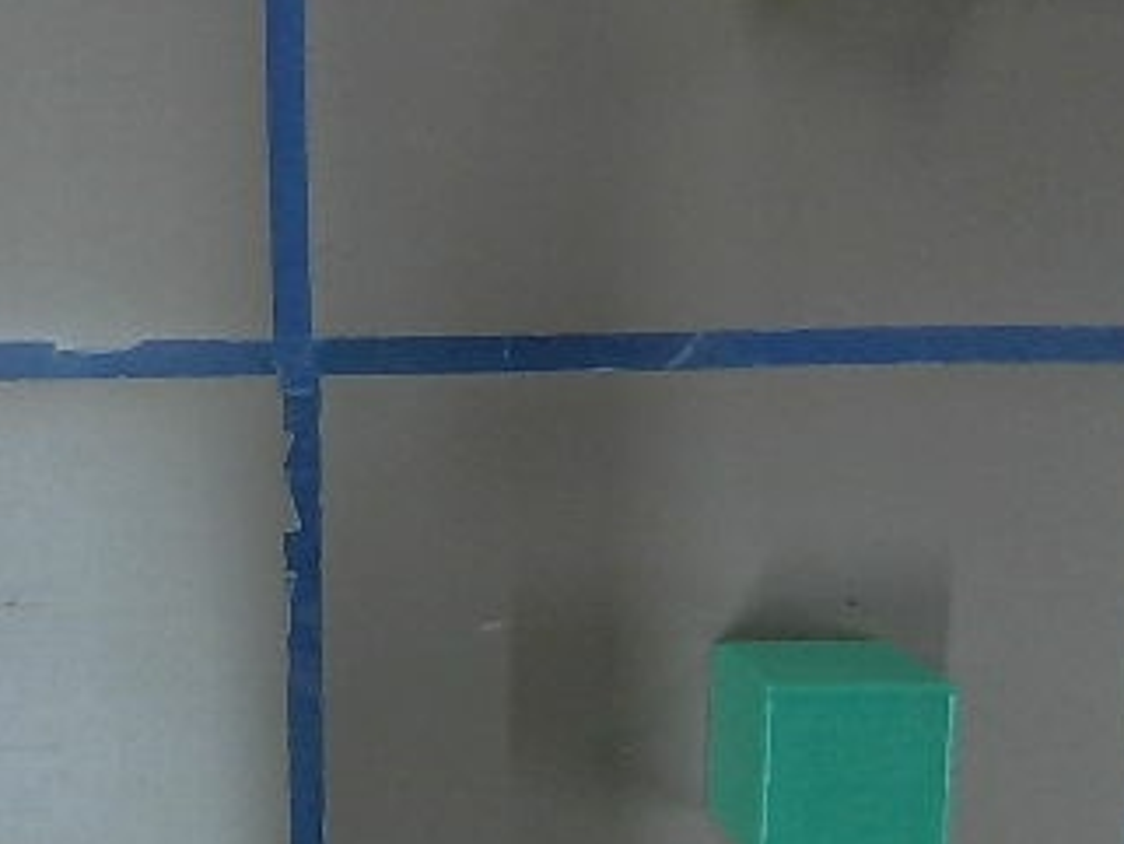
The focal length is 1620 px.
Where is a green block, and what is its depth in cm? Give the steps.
Pixel: (835, 733)
Edges: (712, 756), (954, 756)
Size in pixels = 954 − 712 = 242 px
Real size ≈ 6.1 cm
Depth = focal length × real size ÷ size in pixels = 1620 × 6.1 ÷ 242 = 40.8 cm
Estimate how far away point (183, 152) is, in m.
0.416
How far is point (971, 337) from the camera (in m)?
0.436
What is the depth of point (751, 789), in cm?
41.3
